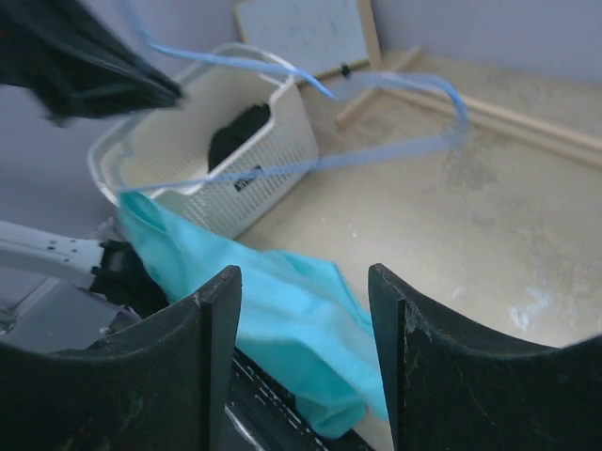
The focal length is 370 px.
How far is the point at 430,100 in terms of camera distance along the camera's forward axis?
0.724m

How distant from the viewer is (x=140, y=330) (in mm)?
81

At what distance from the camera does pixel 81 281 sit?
1.820 feet

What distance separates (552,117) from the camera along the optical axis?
63.1cm

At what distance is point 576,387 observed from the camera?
1.51 inches

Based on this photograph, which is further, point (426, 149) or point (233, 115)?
point (233, 115)

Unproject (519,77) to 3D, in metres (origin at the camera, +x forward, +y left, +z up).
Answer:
(0.708, -0.412, 0.297)

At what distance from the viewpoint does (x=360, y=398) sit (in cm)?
45.2

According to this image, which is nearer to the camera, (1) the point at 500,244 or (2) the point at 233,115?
(1) the point at 500,244

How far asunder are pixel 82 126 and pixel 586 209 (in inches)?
35.71

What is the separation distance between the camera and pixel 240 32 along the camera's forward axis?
2.865 feet

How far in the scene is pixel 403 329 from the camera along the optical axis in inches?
3.66

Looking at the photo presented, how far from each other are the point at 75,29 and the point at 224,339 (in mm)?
266

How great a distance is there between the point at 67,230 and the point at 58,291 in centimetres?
13.5

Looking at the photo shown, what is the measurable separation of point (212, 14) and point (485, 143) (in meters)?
0.654

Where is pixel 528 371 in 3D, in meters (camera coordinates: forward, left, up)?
(0.045, -0.027, -0.017)

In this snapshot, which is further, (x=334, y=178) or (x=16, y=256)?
(x=334, y=178)
